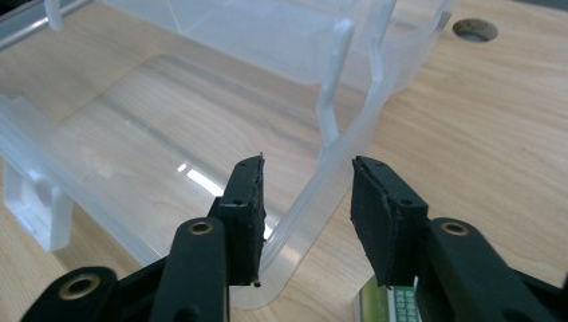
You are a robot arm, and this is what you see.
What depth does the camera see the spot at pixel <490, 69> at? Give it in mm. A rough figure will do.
about 310 millimeters
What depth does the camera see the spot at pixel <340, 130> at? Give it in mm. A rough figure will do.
about 283 millimeters
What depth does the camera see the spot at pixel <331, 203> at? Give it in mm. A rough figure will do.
about 233 millimeters
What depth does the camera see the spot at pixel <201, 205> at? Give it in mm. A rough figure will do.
about 249 millimeters
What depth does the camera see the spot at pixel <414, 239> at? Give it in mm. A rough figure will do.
about 74 millimeters
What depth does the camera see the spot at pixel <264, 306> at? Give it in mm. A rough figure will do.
about 200 millimeters
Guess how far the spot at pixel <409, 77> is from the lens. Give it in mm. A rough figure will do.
about 311 millimeters
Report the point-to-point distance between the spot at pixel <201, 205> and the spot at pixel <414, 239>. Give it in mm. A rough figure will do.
about 204 millimeters
